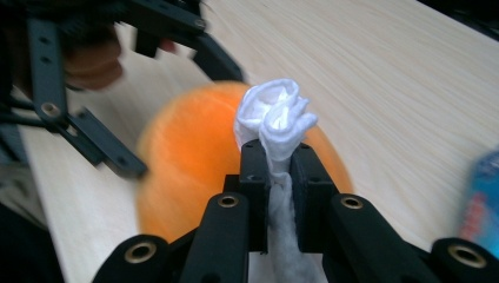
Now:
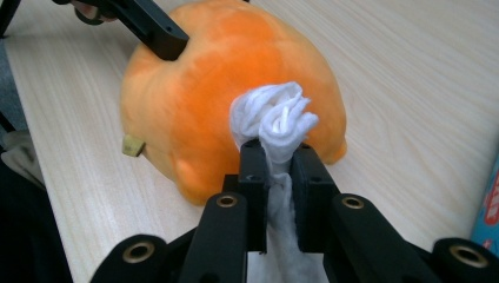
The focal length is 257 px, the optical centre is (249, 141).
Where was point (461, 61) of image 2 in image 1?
[434, 101]
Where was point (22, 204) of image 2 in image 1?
[17, 243]
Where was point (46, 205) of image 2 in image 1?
[41, 243]
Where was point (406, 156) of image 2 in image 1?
[390, 192]
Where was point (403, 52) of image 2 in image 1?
[383, 92]
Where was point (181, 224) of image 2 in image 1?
hidden
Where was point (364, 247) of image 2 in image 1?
on the gripper
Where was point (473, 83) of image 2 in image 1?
[445, 121]
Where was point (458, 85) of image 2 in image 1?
[432, 124]
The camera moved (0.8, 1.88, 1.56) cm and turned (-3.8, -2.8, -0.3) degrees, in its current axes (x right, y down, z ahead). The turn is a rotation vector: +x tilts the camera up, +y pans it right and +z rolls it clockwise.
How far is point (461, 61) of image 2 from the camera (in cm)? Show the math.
Same point in image 1: (434, 101)
Lens distortion: small
Corrected for the turn = (434, 101) rotated by (3.8, 2.8, 0.3) degrees = (457, 83)
Shift in y = 83 - 61 = 22 px
Pixels from centre = 83 - 141 = -58 px
Depth = (focal length · move down - pixels from centre · move ahead) / shift = (257 · 1.88 - (-58) · 1.56) / 22 = (483.16 - (-90.48)) / 22 = 573.64 / 22 = 26.1 cm
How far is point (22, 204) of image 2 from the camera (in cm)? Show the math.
Same point in image 1: (17, 243)
Lens distortion: small
Corrected for the turn = (17, 243) rotated by (3.8, 2.8, 0.3) degrees = (43, 219)
Shift in x = 43 - 22 = 21 px
Pixels from centre = 43 - 249 = -206 px
Depth = (focal length · move right - pixels from centre · move ahead) / shift = (257 · 0.8 - (-206) · 1.56) / 21 = (205.6 - (-321.36)) / 21 = 526.96 / 21 = 25.1 cm
